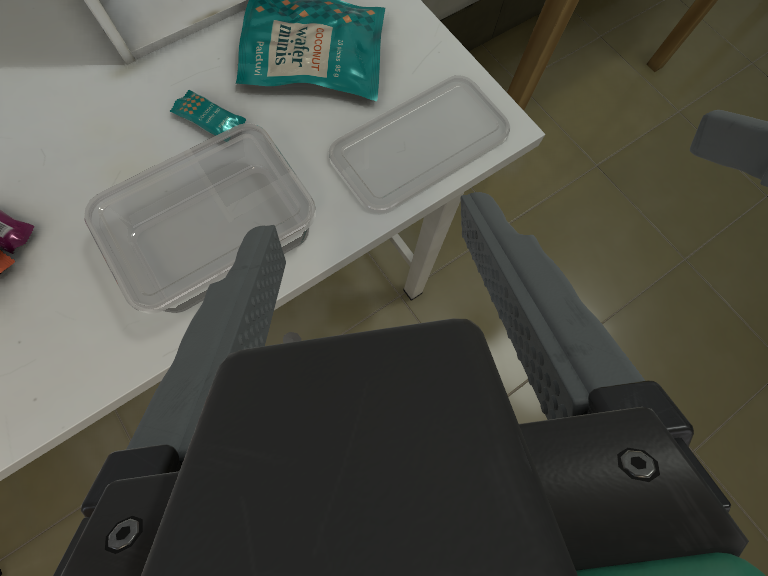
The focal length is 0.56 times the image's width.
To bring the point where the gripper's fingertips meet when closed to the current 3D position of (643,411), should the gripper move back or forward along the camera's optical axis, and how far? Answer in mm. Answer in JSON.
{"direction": "back", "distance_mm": 105}

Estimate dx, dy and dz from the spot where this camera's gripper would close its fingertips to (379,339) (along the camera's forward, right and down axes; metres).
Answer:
(-0.118, 0.005, 0.028)

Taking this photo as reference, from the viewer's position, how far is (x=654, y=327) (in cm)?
129.3

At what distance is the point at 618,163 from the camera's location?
1467mm

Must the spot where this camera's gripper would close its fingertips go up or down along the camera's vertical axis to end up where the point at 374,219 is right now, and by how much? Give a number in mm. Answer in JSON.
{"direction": "up", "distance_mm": 61}

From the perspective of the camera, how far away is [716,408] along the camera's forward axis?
1.227 meters

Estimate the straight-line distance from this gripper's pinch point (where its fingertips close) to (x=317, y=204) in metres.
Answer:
0.383

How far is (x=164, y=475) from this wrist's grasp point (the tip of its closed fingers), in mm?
117

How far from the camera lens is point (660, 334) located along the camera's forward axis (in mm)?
1287

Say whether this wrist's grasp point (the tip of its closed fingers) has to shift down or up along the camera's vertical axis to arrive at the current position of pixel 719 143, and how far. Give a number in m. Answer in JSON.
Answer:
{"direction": "up", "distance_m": 0.034}

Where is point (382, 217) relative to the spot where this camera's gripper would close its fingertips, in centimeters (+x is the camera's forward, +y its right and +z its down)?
(36.5, 0.3, -6.3)

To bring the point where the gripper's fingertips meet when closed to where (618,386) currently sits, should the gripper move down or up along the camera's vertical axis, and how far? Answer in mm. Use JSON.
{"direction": "down", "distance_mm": 39}

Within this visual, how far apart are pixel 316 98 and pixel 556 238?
39.82 inches

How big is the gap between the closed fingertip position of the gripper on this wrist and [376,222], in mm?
368

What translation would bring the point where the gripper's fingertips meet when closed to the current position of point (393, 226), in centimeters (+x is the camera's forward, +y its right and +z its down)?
(36.2, 1.7, -5.2)

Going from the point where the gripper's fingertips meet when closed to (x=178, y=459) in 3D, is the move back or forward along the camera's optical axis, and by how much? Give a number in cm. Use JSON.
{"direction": "back", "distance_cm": 8.7}

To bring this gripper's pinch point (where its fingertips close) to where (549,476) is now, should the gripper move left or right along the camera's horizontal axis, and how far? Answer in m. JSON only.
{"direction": "right", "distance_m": 0.026}

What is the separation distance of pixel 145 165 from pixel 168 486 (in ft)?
1.883

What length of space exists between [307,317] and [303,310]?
24 millimetres

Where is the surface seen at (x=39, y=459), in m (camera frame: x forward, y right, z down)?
(1.113, -0.873, 0.435)
